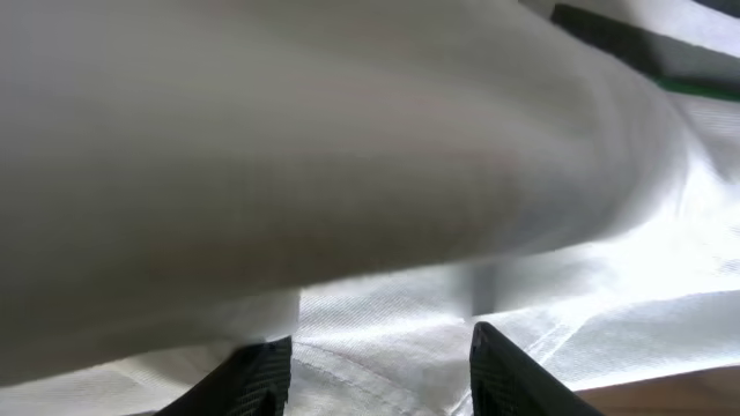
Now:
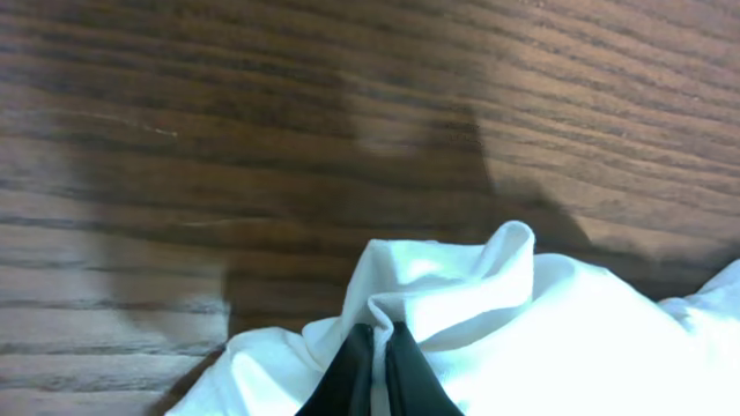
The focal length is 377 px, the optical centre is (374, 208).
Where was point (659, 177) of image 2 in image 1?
out of view
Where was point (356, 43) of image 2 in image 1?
out of view
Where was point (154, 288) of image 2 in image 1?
out of view
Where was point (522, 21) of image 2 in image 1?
out of view
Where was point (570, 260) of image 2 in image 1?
out of view
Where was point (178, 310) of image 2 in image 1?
out of view
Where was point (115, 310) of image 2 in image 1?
out of view
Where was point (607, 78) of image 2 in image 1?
out of view
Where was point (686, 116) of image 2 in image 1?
out of view
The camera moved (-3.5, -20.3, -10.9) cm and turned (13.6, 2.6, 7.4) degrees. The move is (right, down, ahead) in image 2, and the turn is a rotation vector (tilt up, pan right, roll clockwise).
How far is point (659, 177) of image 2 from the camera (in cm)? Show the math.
In image 1: out of view, so can't triangulate
Estimated depth ≈ 13.3 cm
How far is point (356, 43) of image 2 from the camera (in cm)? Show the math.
In image 1: out of view, so can't triangulate
Estimated depth ≈ 8.8 cm
